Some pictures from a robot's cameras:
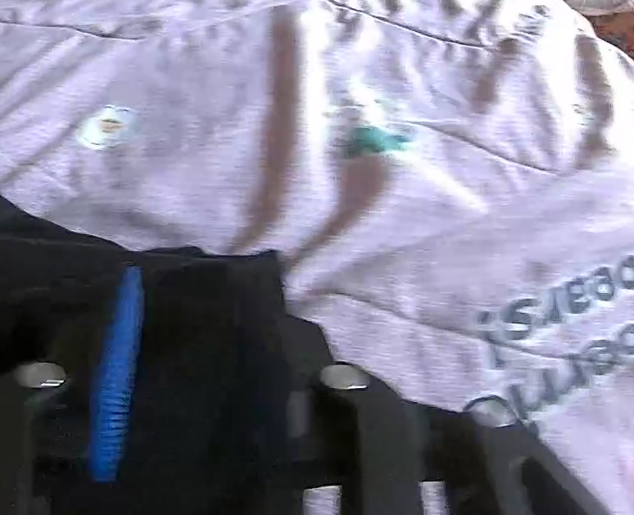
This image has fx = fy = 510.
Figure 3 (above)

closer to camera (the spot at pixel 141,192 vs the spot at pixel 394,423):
the spot at pixel 394,423
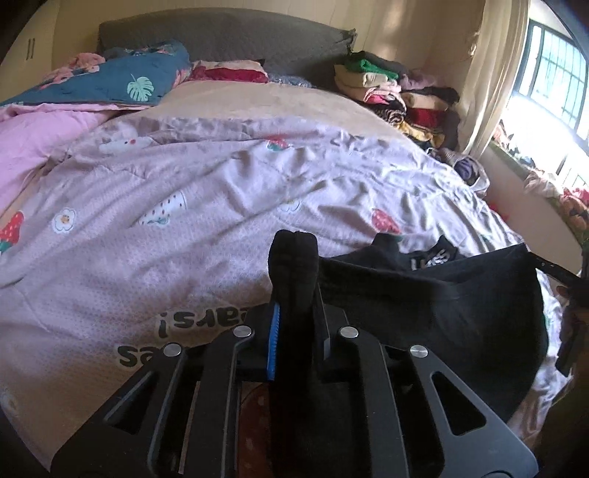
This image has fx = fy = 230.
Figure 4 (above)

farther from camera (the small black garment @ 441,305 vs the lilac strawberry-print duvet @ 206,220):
the lilac strawberry-print duvet
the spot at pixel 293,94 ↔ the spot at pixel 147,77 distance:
727 mm
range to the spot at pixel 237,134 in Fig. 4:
373 mm
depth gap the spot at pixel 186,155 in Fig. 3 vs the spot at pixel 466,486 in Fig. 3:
158 mm
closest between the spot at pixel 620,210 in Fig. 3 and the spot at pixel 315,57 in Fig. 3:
the spot at pixel 620,210 in Fig. 3
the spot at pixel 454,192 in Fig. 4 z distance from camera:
505 mm
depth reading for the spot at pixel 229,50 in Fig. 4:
1202 mm
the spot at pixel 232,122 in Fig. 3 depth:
243 mm
